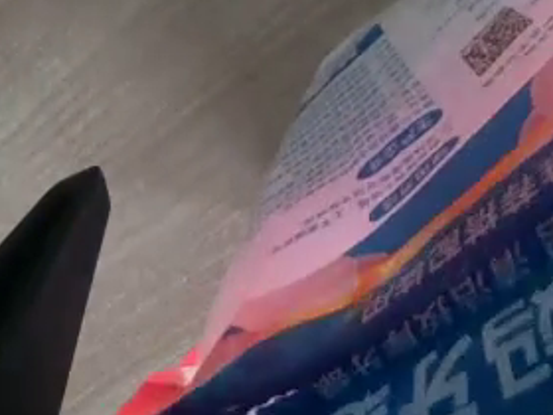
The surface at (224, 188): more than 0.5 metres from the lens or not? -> nope
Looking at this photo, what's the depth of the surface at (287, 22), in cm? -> roughly 20.4 centimetres
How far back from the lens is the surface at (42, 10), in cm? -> roughly 21.6 centimetres
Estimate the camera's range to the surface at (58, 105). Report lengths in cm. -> roughly 22.4 centimetres
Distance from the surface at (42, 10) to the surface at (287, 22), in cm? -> roughly 8.1 centimetres
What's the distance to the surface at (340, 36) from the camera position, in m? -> roughly 0.203 metres
